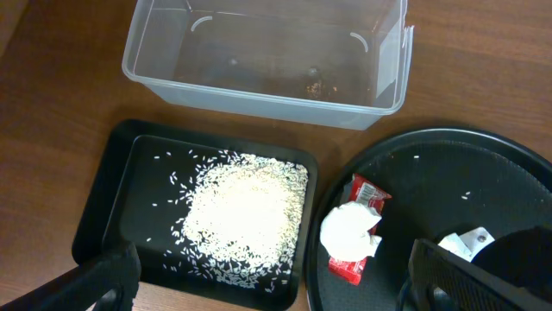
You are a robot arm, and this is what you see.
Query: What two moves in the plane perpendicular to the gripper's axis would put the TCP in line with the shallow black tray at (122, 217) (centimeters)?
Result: Move the gripper 20.7 cm left and 16.5 cm down.
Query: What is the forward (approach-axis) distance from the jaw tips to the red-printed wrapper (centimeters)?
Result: Close to 22.4 cm.
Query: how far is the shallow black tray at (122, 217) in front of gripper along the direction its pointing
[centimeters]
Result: Roughly 22.7 cm.
